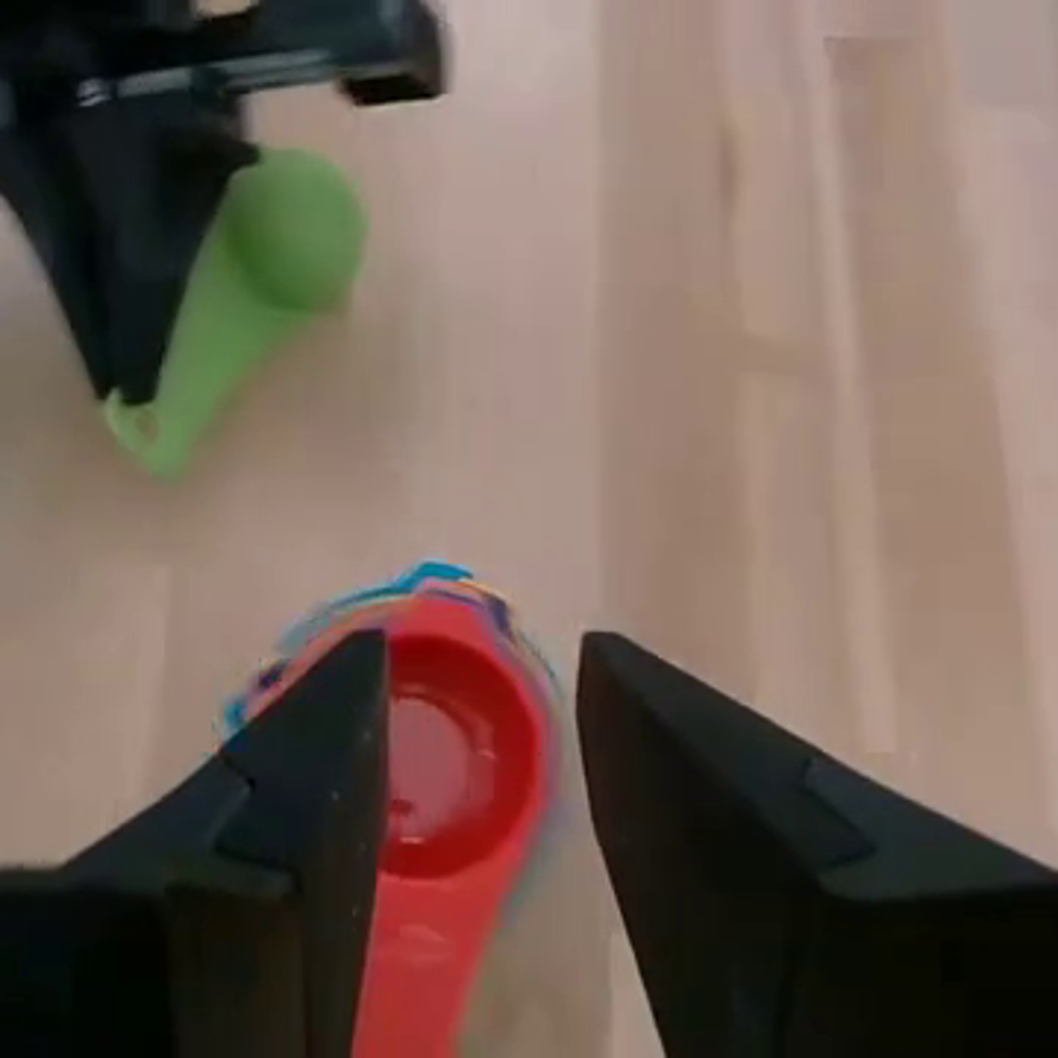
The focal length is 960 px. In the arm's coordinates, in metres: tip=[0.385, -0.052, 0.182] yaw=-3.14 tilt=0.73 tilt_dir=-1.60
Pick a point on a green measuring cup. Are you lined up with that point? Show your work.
Green measuring cup: pixel (230, 315)
Where the gripper would land if lowered vertically: (421, 795)
Gap right in the image: about -0.062 m
Gap up in the image: about 0.159 m
Image right, in the arm's axes = (cos(yaw), sin(yaw)) = (cos(-3.14), sin(-3.14)) = (-1.000, -0.002)
Image up, in the arm's axes = (-sin(yaw), cos(yaw)) = (0.002, -1.000)
Move = gap right * image right + gap up * image up = -0.062 * (-1.000, -0.002) + 0.159 * (0.002, -1.000) = (0.062, -0.159) m
Goal = tip + move = (0.385, -0.052) + (0.062, -0.159) = (0.447, -0.211) m
Length of the move = sqrt(0.062^2 + (-0.159)^2) = 0.171 m
Lined up (within 0.02 m)? 0.171 >= 0.02, so no
